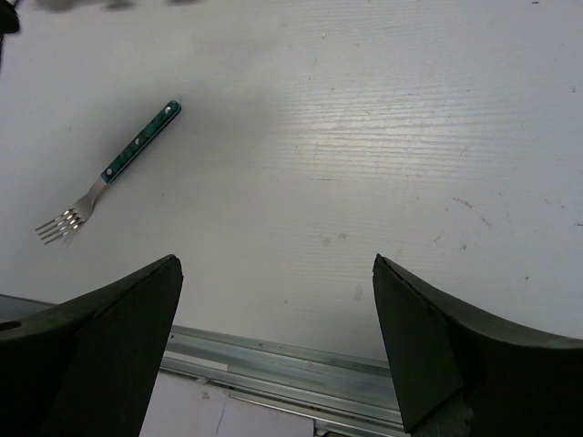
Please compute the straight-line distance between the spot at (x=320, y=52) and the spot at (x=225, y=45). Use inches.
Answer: Measured point to point, the spot at (x=320, y=52) and the spot at (x=225, y=45) are 3.8 inches apart.
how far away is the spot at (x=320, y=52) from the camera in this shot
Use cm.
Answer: The camera sees the spot at (x=320, y=52) at a depth of 31.8 centimetres.
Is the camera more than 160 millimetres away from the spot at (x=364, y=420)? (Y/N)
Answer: Y
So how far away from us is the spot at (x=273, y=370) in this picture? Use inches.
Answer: The range from the camera to the spot at (x=273, y=370) is 13.4 inches.
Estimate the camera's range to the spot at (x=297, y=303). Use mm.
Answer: The distance from the camera to the spot at (x=297, y=303) is 330 millimetres.
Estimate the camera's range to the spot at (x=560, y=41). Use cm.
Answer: Along the camera's viewing axis, the spot at (x=560, y=41) is 26.7 centimetres out.
